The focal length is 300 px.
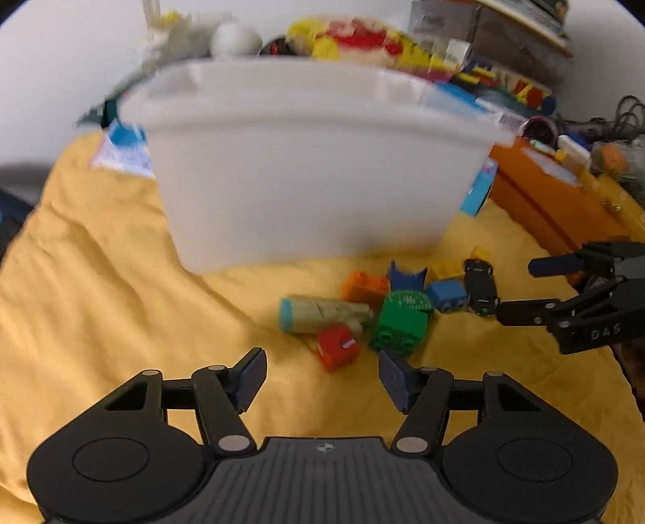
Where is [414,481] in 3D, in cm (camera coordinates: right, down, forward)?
(1.8, 3.8, 4.7)

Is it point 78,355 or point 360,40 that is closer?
point 78,355

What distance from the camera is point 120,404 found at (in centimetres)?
7.0

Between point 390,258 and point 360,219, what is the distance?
0.053m

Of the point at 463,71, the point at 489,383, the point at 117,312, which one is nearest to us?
the point at 489,383

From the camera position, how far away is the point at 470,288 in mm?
222

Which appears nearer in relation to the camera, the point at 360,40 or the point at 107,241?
the point at 107,241

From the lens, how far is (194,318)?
0.185m

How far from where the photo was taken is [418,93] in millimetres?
258

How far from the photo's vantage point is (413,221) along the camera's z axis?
22.6 cm

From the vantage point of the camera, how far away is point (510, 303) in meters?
0.194

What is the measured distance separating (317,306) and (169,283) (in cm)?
10.8

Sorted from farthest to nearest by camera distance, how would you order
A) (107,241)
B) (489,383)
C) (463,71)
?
(463,71) → (107,241) → (489,383)

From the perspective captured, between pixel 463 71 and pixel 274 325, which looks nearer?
pixel 274 325

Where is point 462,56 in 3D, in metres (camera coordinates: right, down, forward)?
(0.227, -0.364, 0.334)

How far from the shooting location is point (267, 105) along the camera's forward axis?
0.121 m

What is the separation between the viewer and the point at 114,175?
0.265 m

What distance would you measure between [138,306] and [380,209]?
184 mm

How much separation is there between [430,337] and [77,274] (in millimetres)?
272

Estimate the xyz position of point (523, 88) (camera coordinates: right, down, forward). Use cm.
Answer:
(38.9, -37.6, 37.9)

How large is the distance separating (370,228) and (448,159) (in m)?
0.078

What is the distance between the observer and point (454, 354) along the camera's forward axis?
0.193 metres

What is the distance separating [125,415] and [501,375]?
11.5 centimetres
